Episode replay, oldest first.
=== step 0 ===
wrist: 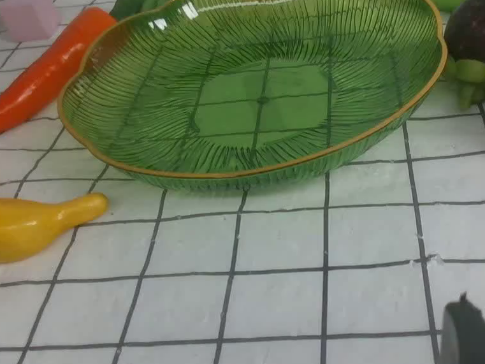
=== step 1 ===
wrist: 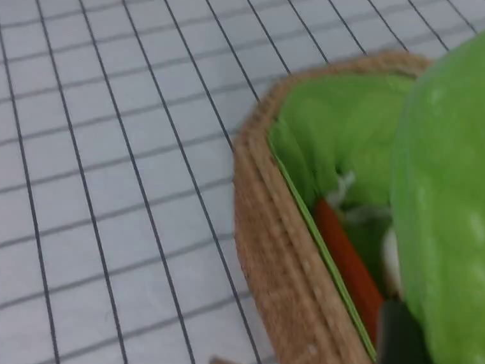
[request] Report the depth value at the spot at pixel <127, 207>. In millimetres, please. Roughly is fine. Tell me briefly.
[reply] I'd say 477mm.
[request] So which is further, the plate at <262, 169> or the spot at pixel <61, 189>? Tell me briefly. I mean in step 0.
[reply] The spot at pixel <61, 189> sits farther back.
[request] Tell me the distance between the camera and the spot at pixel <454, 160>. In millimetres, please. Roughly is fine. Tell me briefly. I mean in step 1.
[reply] 106mm or so.
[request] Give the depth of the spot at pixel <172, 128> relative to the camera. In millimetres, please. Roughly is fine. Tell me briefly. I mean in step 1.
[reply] That's 532mm.
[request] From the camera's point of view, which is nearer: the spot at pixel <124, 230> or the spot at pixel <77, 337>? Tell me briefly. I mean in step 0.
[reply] It's the spot at pixel <77, 337>.
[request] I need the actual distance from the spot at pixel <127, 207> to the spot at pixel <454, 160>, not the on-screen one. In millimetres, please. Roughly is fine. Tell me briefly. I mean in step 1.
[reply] Just about 394mm.
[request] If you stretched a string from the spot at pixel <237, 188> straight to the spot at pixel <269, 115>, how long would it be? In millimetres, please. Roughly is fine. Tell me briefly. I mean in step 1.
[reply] 50mm
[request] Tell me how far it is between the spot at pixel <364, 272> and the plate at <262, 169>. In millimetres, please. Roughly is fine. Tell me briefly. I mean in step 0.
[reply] It comes to 73mm.
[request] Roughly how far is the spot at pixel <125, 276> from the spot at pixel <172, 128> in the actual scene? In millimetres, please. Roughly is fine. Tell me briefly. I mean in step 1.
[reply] 153mm
